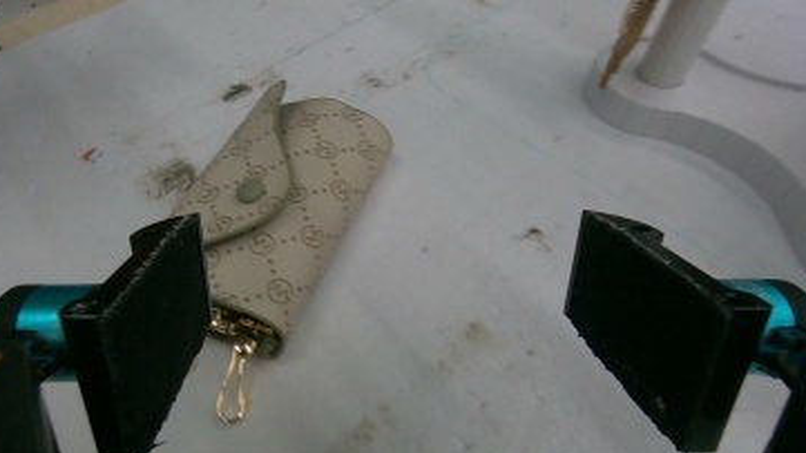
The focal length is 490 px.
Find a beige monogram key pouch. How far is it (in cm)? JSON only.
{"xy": [275, 195], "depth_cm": 16.8}
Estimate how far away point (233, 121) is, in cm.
24.4
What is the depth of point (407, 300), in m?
0.179
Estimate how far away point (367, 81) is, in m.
0.255
